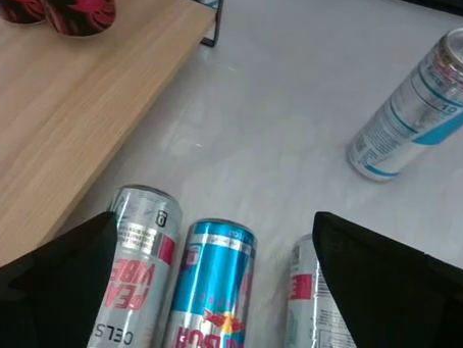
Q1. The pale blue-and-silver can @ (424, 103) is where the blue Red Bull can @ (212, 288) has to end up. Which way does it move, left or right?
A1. right

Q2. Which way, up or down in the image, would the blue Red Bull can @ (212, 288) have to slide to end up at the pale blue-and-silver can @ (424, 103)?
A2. up

